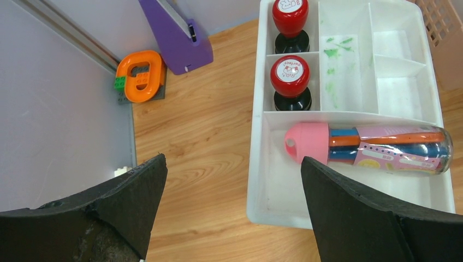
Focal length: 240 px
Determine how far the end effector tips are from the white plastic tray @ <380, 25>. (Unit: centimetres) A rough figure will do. about 25 cm
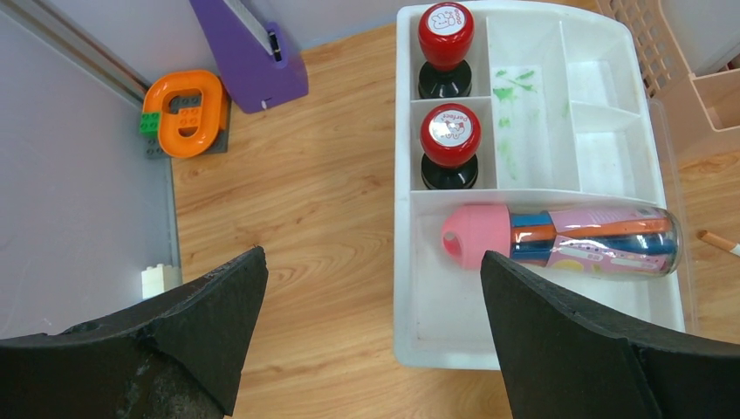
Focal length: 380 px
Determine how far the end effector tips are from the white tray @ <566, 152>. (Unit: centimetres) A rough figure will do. about 18 cm
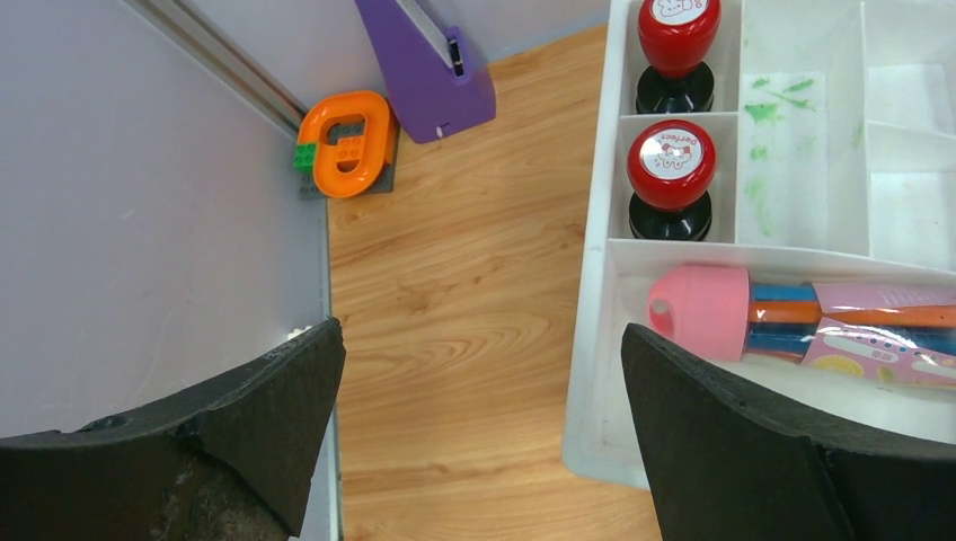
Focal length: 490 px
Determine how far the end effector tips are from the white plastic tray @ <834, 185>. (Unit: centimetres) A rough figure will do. about 20 cm
